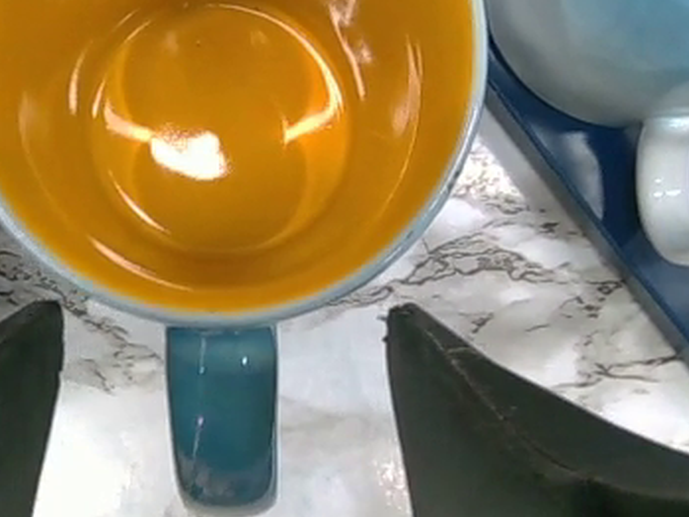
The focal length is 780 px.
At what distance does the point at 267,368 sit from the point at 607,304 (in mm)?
152

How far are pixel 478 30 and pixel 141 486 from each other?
172 mm

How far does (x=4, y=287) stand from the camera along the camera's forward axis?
0.221 metres

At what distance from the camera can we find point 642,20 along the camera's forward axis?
0.177 metres

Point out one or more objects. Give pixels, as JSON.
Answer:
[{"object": "mug", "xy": [214, 42]}]

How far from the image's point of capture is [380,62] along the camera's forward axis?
149 millimetres

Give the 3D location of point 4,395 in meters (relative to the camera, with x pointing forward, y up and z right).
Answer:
(0.107, -0.020, -0.049)

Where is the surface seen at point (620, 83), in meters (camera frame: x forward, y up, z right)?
(0.203, 0.045, 0.070)

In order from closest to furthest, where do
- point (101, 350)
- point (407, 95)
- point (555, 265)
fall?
point (407, 95)
point (101, 350)
point (555, 265)

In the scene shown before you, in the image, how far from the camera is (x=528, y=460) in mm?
79

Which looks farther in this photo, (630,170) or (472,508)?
(630,170)

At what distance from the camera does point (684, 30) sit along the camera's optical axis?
0.563ft

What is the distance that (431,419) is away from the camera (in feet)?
0.361

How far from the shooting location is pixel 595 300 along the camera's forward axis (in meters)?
0.250

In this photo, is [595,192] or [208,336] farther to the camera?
[595,192]

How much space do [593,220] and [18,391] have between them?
178 millimetres

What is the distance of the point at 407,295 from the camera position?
0.788ft

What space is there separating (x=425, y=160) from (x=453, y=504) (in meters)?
0.055
